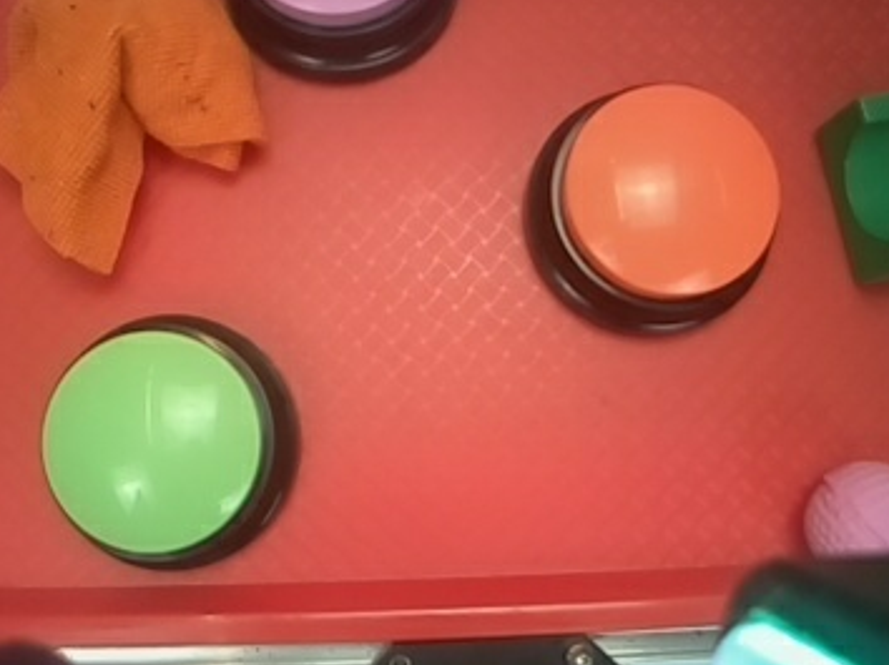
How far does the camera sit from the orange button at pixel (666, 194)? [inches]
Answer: 10.7 in
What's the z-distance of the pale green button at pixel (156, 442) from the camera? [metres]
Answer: 0.250 m
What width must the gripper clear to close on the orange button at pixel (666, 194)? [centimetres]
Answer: 7.4 cm
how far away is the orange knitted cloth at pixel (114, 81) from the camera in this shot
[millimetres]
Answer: 275 mm
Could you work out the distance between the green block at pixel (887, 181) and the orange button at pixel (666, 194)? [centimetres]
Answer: 9.3 cm
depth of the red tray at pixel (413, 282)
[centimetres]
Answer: 30.2 cm
